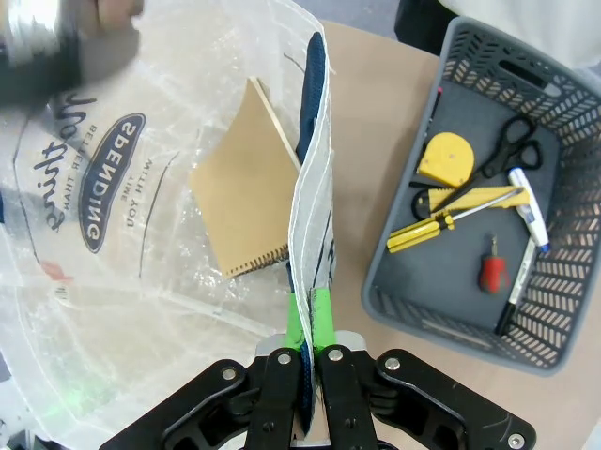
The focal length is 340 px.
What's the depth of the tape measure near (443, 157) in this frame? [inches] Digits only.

14.0

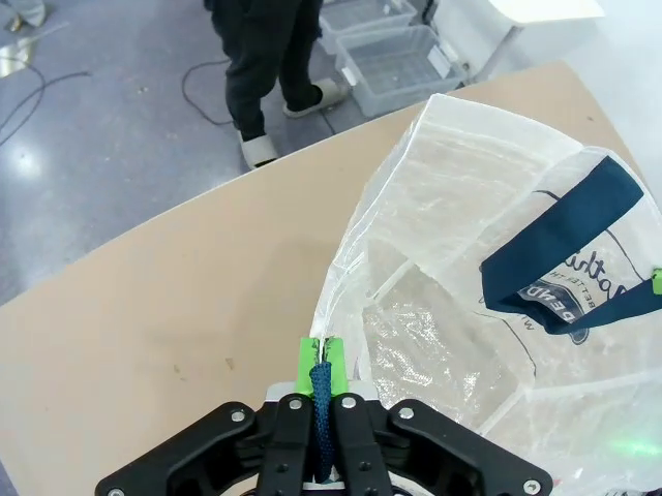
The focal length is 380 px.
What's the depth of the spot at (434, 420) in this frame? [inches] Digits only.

3.6

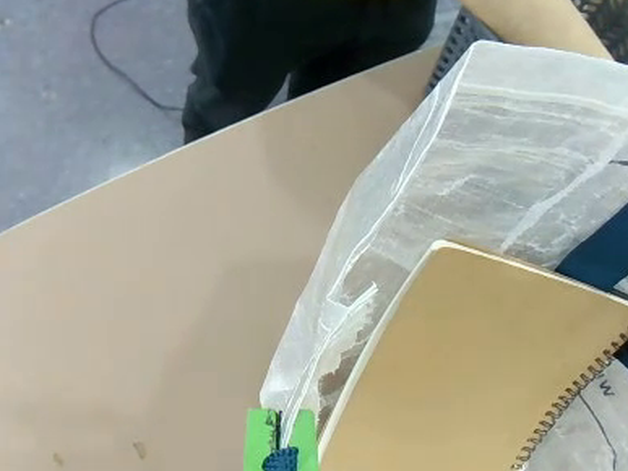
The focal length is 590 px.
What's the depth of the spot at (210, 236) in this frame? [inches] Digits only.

17.1

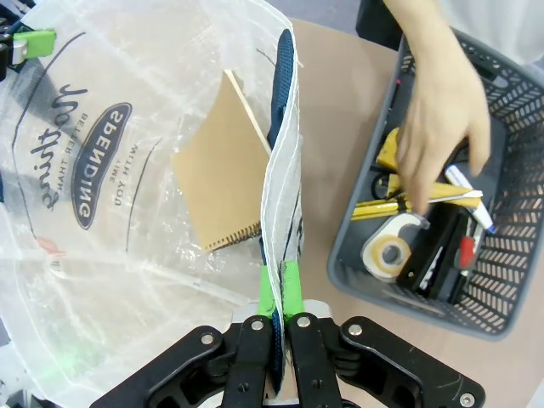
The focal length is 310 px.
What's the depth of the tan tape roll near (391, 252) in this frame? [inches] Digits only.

15.0

